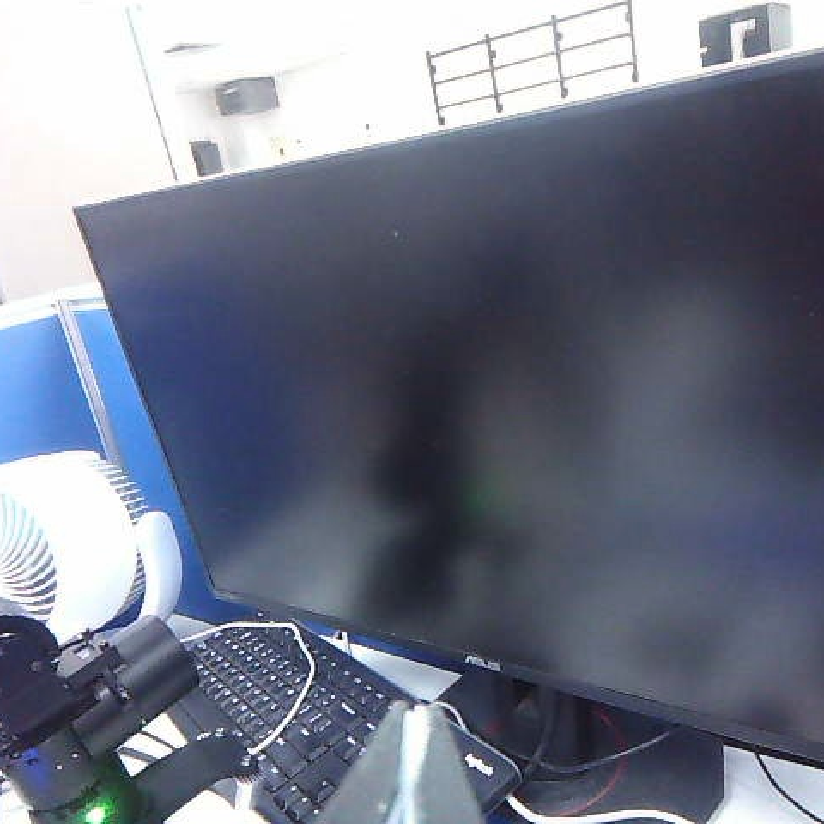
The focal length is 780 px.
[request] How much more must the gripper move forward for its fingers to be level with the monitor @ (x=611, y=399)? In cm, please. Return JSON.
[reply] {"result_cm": 25.2}
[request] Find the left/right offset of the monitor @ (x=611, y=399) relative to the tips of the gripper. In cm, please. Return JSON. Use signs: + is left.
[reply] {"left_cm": -6.2}
